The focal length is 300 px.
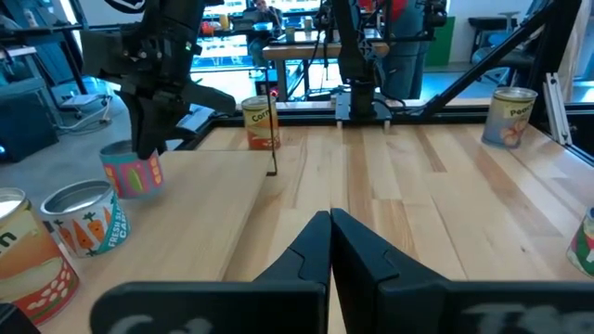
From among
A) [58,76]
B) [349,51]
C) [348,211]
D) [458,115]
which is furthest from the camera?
[58,76]

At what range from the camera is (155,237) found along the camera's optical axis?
1.088ft

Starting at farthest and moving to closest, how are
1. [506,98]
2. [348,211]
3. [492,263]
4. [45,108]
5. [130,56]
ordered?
1. [45,108]
2. [506,98]
3. [348,211]
4. [492,263]
5. [130,56]

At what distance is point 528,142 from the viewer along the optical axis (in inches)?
22.74

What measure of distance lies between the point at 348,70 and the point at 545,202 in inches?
16.43

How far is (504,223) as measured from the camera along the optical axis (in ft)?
1.269

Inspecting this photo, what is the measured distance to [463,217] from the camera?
15.77 inches

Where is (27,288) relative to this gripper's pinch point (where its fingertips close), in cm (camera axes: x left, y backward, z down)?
(22.3, -12.3, 7.3)

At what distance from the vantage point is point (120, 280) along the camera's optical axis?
11.15 inches

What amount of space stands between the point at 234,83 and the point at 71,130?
1.754 m

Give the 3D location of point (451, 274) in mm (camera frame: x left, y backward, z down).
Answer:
(-164, -322, 112)

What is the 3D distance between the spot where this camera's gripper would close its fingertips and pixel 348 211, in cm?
32.6

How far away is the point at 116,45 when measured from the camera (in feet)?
0.972

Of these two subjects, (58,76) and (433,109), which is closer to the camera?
(433,109)

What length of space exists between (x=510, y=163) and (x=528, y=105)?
0.363 feet

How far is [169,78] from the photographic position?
0.325 m

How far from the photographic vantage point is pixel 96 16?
12.164 feet

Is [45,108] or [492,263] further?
[45,108]

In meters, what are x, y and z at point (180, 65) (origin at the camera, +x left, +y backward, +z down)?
(0.131, -0.330, -0.115)

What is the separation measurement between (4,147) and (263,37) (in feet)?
8.630

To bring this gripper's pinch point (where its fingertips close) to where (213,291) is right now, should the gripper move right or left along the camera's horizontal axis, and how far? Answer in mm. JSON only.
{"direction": "left", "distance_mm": 20}

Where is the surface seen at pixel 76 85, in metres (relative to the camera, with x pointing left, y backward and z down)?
(2.721, -3.623, -1.028)

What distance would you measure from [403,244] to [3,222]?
0.375 meters

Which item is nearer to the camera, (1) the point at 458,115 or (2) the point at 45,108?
(1) the point at 458,115

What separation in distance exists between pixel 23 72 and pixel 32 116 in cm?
60.8

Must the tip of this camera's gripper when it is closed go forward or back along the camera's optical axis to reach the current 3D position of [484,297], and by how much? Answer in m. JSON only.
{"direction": "back", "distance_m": 0.074}

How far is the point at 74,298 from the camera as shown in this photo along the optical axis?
268 millimetres
